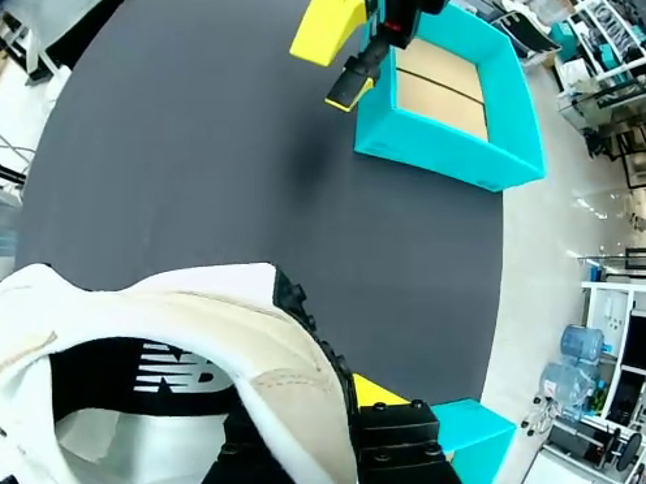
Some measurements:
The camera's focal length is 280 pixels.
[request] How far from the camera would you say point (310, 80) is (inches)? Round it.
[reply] 16 inches
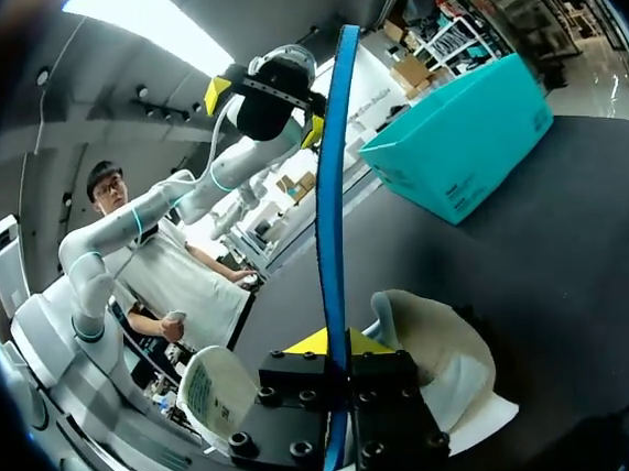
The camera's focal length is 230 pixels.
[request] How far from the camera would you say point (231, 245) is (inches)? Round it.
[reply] 85 inches
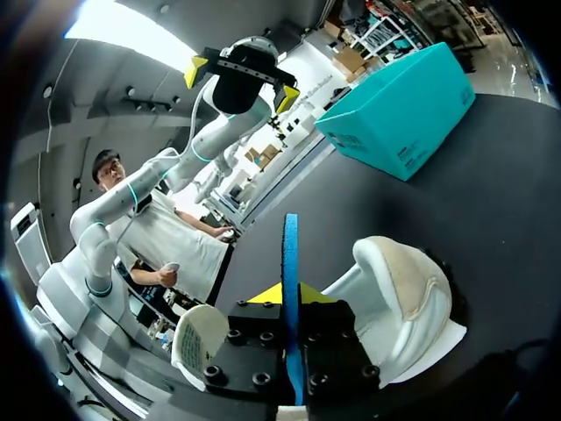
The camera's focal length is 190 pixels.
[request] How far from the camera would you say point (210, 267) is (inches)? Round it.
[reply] 32 inches
